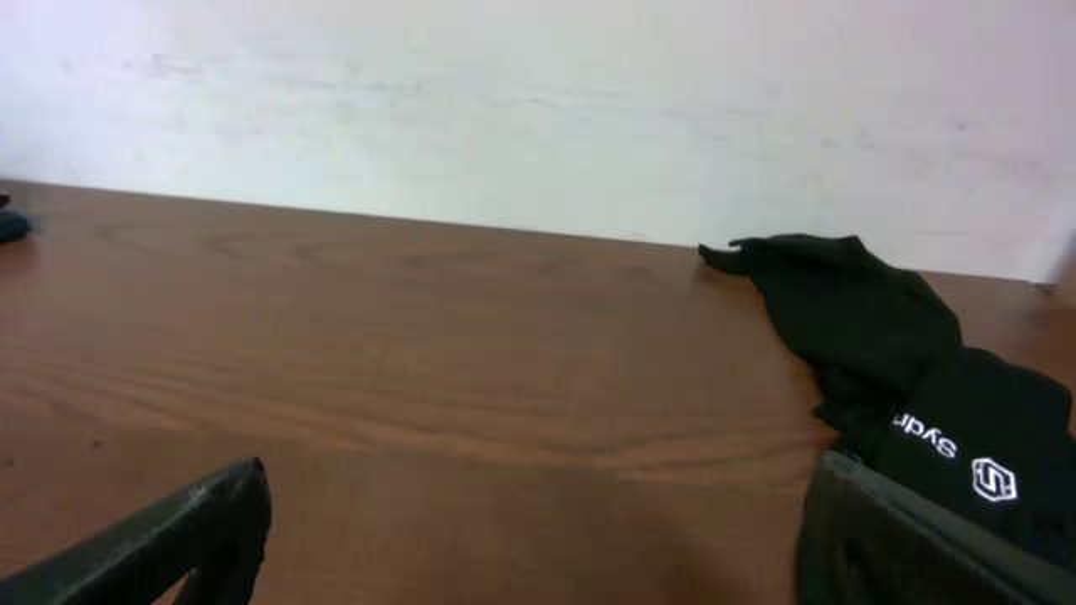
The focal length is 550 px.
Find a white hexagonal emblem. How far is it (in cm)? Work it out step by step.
Pixel: (996, 479)
Edges: (974, 479), (1016, 479)
Apparent size = 1016 - 974 = 42 px
Physical size ≈ 2.2 cm
Distance = focal length · physical size / apparent size = 550 · 2.2 / 42 = 28.8 cm
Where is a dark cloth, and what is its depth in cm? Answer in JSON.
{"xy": [947, 417], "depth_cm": 30.6}
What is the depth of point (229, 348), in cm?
39.4
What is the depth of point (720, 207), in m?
0.588
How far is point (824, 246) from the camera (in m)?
0.550
